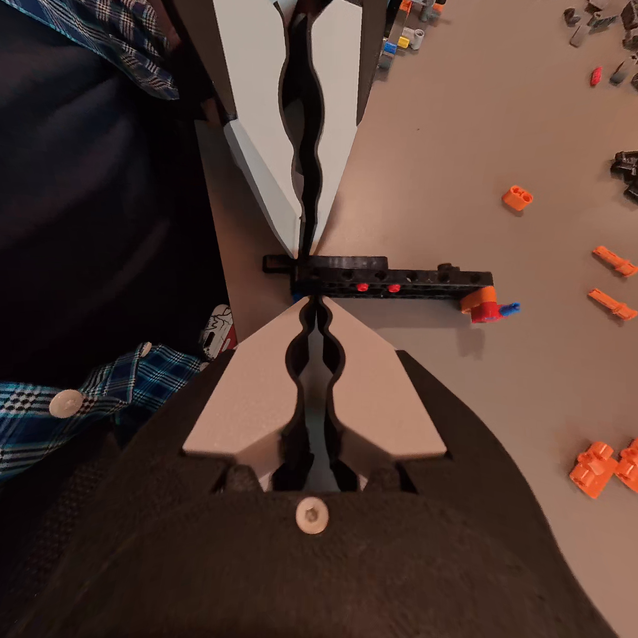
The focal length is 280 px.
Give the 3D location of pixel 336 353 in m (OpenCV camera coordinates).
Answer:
(0.006, 0.013, 0.101)

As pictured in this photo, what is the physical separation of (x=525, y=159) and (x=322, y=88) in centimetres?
16.1

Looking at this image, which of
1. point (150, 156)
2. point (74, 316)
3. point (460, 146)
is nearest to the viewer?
point (74, 316)

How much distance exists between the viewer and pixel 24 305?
116 mm

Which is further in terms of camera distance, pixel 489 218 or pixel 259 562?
pixel 489 218

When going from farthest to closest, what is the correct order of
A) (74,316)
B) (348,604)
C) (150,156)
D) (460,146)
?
(460,146) > (150,156) > (74,316) > (348,604)

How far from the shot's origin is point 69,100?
130 millimetres

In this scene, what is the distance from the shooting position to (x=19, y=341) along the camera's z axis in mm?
117

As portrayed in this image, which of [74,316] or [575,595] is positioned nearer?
[575,595]

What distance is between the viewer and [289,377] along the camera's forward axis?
0.273 ft

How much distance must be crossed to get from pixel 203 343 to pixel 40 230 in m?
0.138

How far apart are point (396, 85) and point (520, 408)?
230 millimetres

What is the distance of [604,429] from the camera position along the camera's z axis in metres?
0.151

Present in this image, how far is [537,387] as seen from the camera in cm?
15.4

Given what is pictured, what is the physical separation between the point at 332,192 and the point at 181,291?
126 mm

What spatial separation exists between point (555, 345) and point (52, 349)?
0.266m

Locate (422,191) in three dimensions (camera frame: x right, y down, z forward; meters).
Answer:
(0.067, -0.082, 0.182)

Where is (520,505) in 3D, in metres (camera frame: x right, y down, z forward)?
(0.040, 0.037, 0.055)

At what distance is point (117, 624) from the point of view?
3.7 cm

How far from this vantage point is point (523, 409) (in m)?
0.150

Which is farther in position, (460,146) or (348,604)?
(460,146)

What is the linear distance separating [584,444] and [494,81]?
0.253 m

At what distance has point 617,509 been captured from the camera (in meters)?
0.140
